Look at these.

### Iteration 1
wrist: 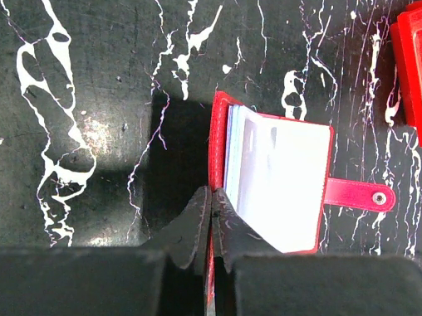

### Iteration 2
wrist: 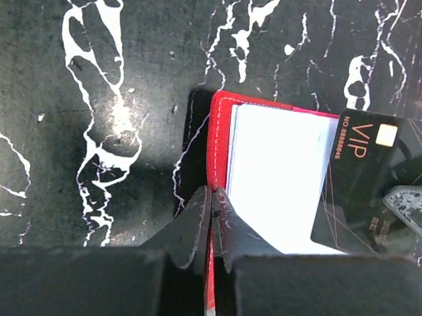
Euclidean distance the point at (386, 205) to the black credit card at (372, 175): 1.8 centimetres.
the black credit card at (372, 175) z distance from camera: 17.9 centimetres.
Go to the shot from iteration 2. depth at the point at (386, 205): 17.6 centimetres.

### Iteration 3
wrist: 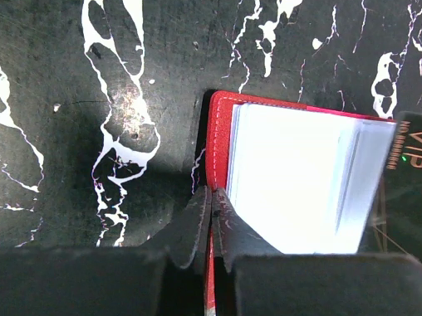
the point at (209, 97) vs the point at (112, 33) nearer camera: The point at (112, 33).
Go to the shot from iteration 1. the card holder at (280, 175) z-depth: 21.9 centimetres.
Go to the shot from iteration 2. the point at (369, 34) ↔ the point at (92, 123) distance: 17.9 centimetres.
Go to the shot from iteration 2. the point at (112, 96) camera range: 14.5 centimetres.
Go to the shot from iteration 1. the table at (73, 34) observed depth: 16.0 centimetres.
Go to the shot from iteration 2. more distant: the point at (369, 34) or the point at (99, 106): The point at (369, 34).
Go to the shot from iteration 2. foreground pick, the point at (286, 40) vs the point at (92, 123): The point at (92, 123).
